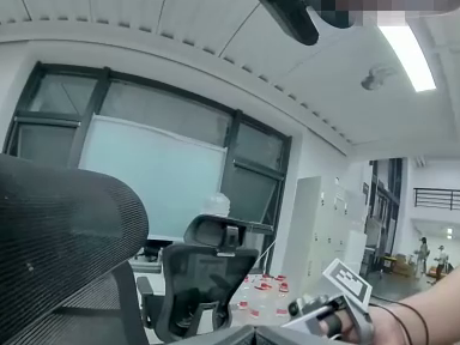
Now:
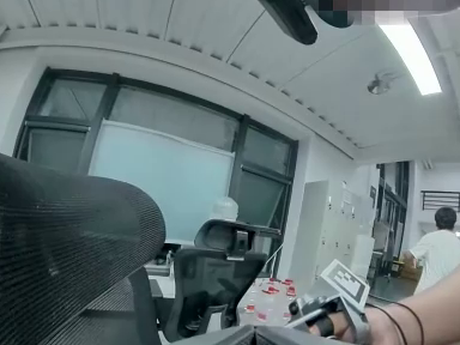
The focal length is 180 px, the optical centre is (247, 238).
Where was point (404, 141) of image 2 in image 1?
[397, 138]
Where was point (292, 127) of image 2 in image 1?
[286, 123]
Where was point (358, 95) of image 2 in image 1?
[352, 91]
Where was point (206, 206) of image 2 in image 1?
[197, 202]
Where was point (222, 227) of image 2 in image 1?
[212, 222]
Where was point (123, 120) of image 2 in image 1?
[114, 115]
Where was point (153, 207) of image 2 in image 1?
[136, 202]
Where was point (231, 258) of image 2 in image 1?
[222, 254]
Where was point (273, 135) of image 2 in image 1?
[266, 131]
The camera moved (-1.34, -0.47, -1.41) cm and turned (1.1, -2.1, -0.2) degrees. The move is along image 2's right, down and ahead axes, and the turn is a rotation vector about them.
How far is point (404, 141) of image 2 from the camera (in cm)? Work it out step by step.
Same point in image 1: (397, 138)
Lens distortion: too large to triangulate
Depth by eye ≈ 214.4 cm
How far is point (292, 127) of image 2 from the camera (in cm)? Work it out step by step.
Same point in image 1: (286, 123)
Lens distortion: too large to triangulate
Depth by eye ≈ 232.2 cm
